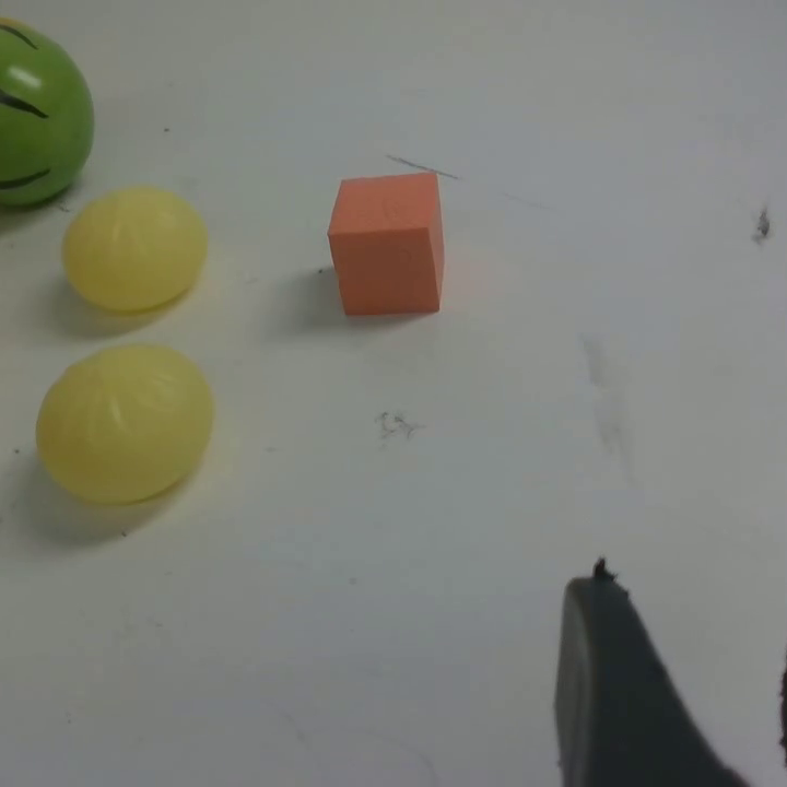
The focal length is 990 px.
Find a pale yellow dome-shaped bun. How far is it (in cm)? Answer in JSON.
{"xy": [127, 402], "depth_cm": 29.0}
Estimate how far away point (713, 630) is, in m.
0.241
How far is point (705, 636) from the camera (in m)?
0.240
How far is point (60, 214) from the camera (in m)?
0.446
